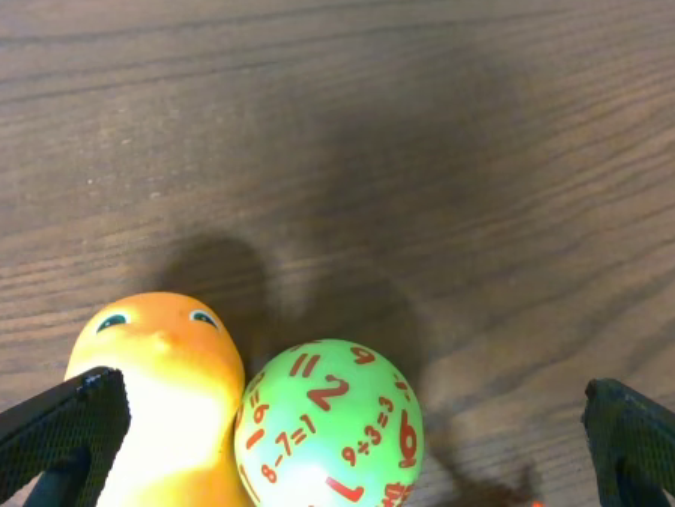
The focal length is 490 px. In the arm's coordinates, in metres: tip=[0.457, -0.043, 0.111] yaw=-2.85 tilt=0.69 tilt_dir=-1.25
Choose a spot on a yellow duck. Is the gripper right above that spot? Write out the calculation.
Yellow duck: pixel (157, 336)
Where the gripper would land: (356, 395)
Gap right in the image ~ -0.064 m
Gap up in the image ~ 0.018 m
Image right, in the arm's axes = (cos(yaw), sin(yaw)) = (cos(-2.85), sin(-2.85)) = (-0.958, -0.287)
Image up, in the arm's axes = (-sin(yaw), cos(yaw)) = (0.287, -0.958)
Move = gap right * image right + gap up * image up = -0.064 * (-0.958, -0.287) + 0.018 * (0.287, -0.958) = (0.066, 0.001) m
Target = tip + move = (0.457, -0.043) + (0.066, 0.001) = (0.523, -0.042) m
Distance to move = sqrt(0.066**2 + 0.001**2) = 0.066 m
Lined up (within 0.02 m)? 0.066 >= 0.02, so no
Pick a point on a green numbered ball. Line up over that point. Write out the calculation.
Green numbered ball: pixel (328, 440)
Where the gripper would land: (356, 395)
Gap right in the image ~ -0.008 m
Gap up in the image ~ -0.012 m
Image right, in the arm's axes = (cos(yaw), sin(yaw)) = (cos(-2.85), sin(-2.85)) = (-0.958, -0.287)
Image up, in the arm's axes = (-sin(yaw), cos(yaw)) = (0.287, -0.958)
Move = gap right * image right + gap up * image up = -0.008 * (-0.958, -0.287) + (-0.012) * (0.287, -0.958) = (0.004, 0.014) m
Target = tip + move = (0.457, -0.043) + (0.004, 0.014) = (0.461, -0.029) m
Distance to move = sqrt(0.004**2 + 0.014**2) = 0.015 m
Already lined up (within 0.02 m)? 0.015 < 0.02, so yes
